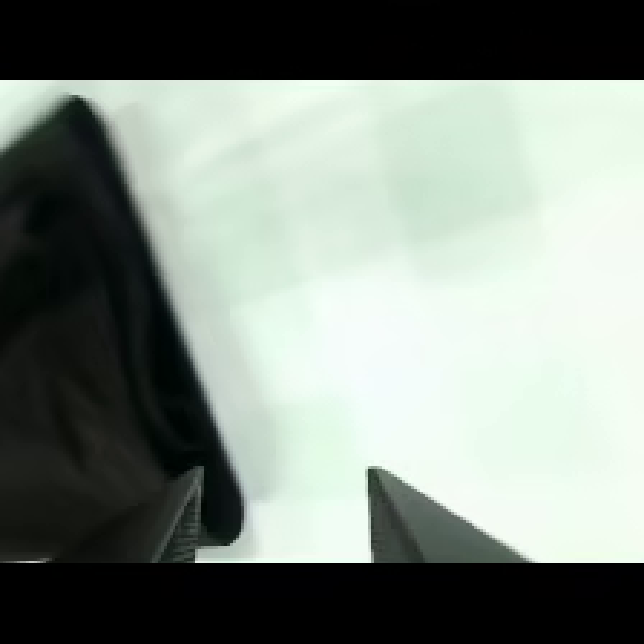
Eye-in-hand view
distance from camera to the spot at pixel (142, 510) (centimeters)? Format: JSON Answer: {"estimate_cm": 15.8}
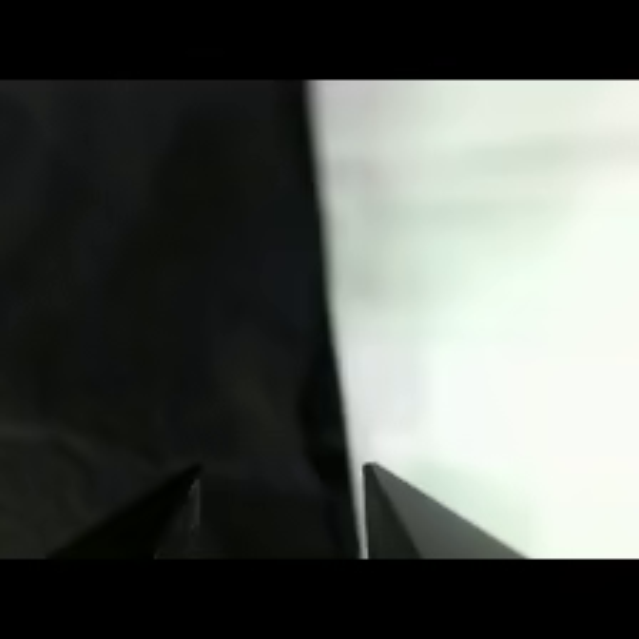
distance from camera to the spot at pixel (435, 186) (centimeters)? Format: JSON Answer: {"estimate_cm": 17.6}
